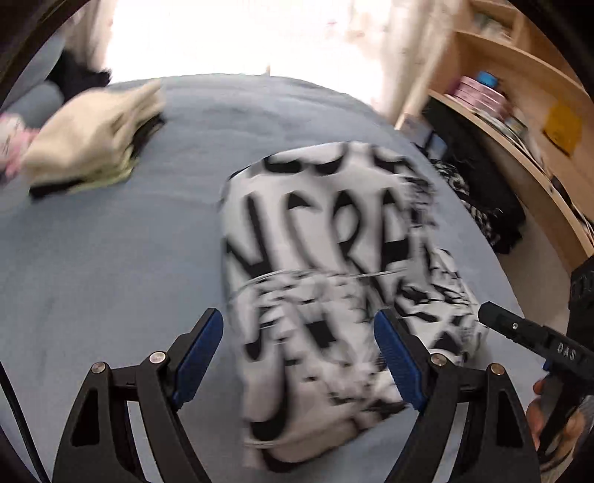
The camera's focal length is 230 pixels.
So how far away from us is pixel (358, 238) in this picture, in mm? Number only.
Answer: 242
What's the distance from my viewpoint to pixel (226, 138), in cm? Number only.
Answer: 43.5
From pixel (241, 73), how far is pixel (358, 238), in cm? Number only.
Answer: 118.0
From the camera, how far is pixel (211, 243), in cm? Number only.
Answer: 27.0
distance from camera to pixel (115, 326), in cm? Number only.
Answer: 17.3
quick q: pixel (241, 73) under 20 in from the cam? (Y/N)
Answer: N
